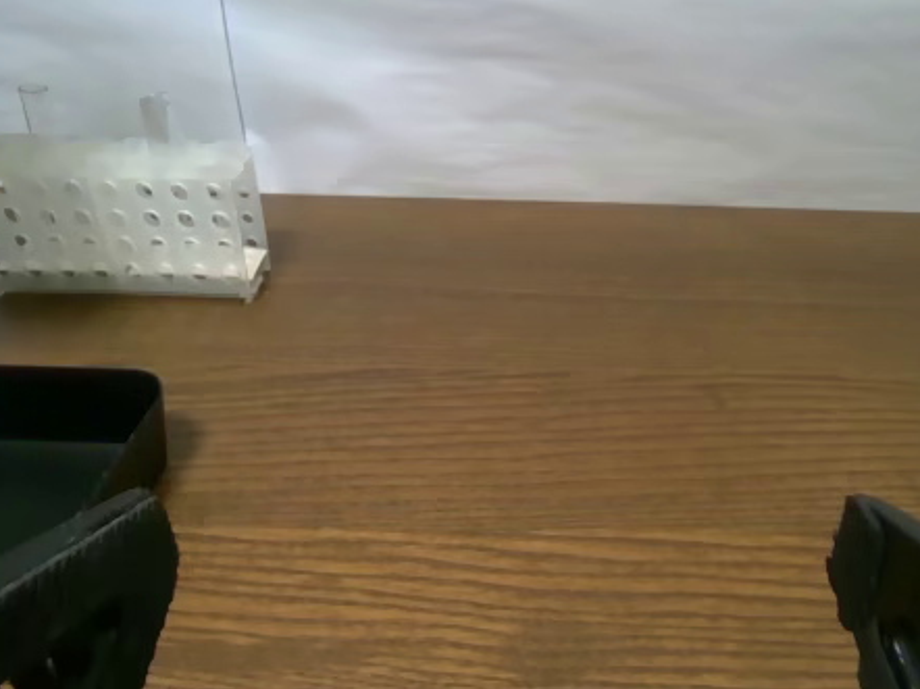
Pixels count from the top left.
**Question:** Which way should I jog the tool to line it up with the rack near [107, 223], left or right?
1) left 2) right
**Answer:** 1)

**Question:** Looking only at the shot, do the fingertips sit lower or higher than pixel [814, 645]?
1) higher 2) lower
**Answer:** 1)

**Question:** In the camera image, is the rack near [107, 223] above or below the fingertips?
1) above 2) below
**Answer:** 1)

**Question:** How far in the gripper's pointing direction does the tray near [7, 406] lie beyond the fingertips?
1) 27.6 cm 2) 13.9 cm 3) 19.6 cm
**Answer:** 3)

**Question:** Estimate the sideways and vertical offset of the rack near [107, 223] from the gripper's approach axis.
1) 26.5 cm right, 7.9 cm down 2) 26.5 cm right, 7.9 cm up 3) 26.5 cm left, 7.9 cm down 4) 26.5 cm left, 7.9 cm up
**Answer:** 3)

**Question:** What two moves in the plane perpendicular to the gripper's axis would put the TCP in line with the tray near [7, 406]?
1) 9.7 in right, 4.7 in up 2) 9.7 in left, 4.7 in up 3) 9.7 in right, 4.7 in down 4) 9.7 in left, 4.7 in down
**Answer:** 4)

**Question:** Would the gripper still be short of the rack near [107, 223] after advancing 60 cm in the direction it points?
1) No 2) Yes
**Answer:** 1)

